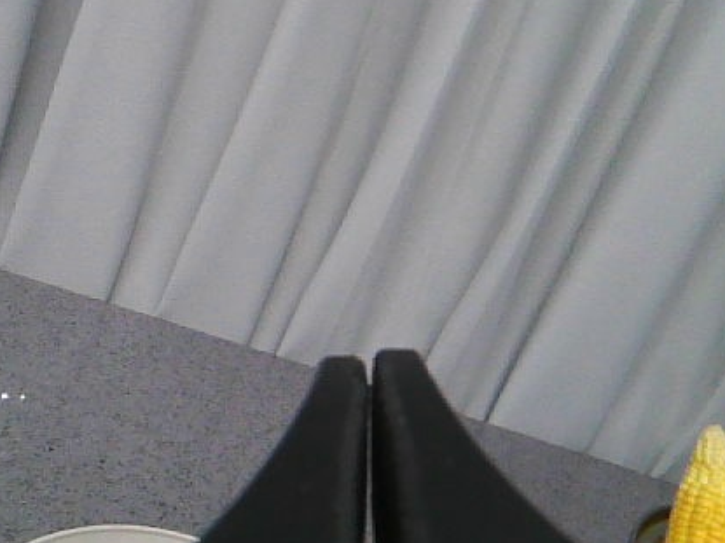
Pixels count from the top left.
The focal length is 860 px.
Prompt: If I'm looking through this camera, how far away is the spot at 186,63?
(a) 716 mm
(b) 339 mm
Response: (a)

Prompt: Would you say the spot at 16,433 is behind the spot at 626,194, depth-wise, from the camera's view?
(a) Yes
(b) No
Response: (b)

Prompt: 200 mm: is the spot at 649,531 farther than that from the camera?
(a) No
(b) Yes
Response: (b)

Prompt: Estimate how far from the lens the spot at 710,53 is.
(a) 1295 mm
(b) 736 mm
Response: (b)

Prompt: Compute the norm of the vector from the spot at 652,376 to the spot at 580,536.
(a) 590 mm
(b) 211 mm
(c) 353 mm
(d) 126 mm
Response: (b)

Prompt: please estimate depth for the spot at 580,536
(a) 411 mm
(b) 1284 mm
(c) 2268 mm
(d) 727 mm
Response: (d)

